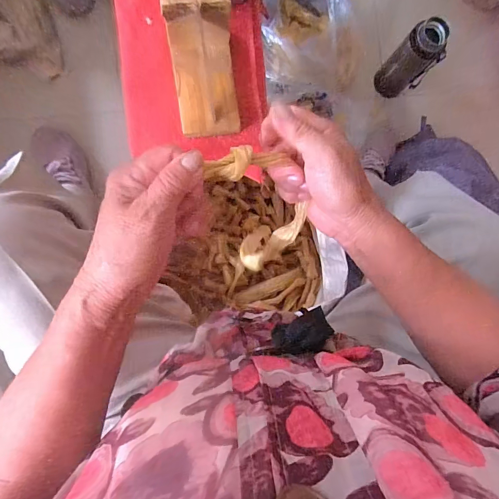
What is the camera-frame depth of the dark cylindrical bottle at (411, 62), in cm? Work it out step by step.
Edge pixels: (446, 21), (381, 96)
True size across the view ≈ 20.1 cm
Size in the image = √((446 − 381)² + (96 − 21)²) = 99 px
Focal length ≈ 360 px
Depth = focal length × true size ÷ size in the image = 360 × 20.1 ÷ 99 = 73.1 cm
